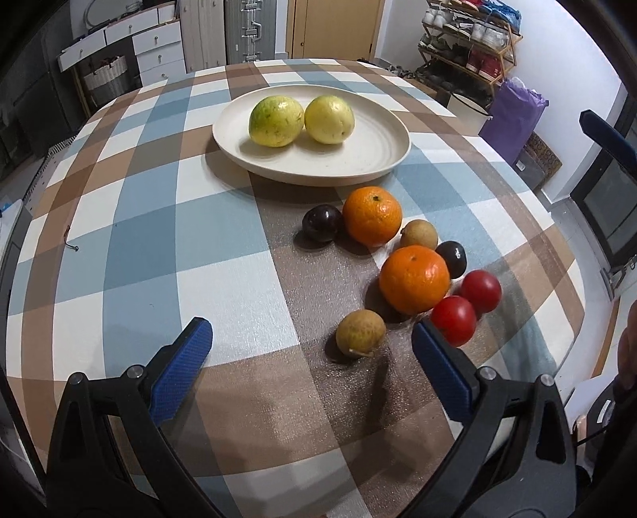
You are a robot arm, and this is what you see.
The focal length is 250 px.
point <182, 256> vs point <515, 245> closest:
point <182, 256>
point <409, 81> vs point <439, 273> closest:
point <439, 273>
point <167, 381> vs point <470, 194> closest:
point <167, 381>
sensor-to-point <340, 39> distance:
166.5 centimetres
